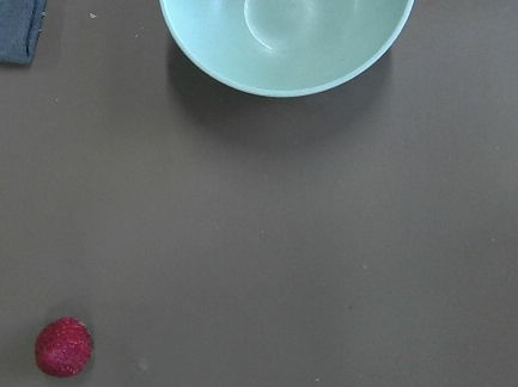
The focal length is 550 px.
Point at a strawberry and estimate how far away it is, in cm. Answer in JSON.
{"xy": [64, 348], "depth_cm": 30.1}
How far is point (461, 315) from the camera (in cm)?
30.3
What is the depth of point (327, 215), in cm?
32.1
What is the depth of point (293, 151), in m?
0.329
